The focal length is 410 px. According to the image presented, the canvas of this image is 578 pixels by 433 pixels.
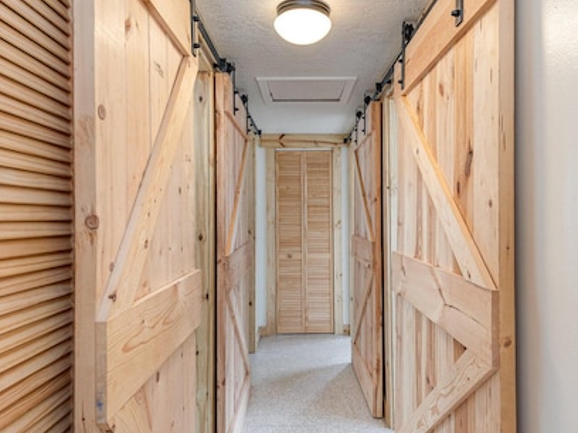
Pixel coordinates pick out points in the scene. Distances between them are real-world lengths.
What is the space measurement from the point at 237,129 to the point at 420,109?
4.95ft

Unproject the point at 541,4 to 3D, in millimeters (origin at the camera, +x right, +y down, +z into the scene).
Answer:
(649, -542, 1026)

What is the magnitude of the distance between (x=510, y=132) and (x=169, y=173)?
104 cm

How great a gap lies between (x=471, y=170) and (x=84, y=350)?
3.88 feet

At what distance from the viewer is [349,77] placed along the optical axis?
289cm

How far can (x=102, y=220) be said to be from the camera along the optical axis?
948mm

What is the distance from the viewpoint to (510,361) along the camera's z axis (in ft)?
3.53

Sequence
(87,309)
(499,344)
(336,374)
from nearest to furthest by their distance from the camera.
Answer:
(87,309) → (499,344) → (336,374)

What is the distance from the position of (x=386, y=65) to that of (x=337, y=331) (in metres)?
3.32

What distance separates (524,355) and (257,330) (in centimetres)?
384

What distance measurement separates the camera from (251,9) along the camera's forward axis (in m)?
1.98

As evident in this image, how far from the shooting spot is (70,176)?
1044mm

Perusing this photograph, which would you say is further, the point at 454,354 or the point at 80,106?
the point at 454,354

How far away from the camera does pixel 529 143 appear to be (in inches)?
42.5

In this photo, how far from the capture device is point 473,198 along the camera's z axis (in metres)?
1.26

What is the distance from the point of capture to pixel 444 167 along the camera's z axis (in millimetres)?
1521

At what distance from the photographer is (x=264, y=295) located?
5.02 meters

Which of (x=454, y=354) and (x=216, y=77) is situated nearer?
(x=454, y=354)

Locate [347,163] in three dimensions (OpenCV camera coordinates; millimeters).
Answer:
(744, -661, 5070)

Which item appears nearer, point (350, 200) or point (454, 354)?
point (454, 354)

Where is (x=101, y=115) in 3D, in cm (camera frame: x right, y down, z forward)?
(-42, -23, 95)

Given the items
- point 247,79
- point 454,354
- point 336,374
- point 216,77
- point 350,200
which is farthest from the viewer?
point 350,200

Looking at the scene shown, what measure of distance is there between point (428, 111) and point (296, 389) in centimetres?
265
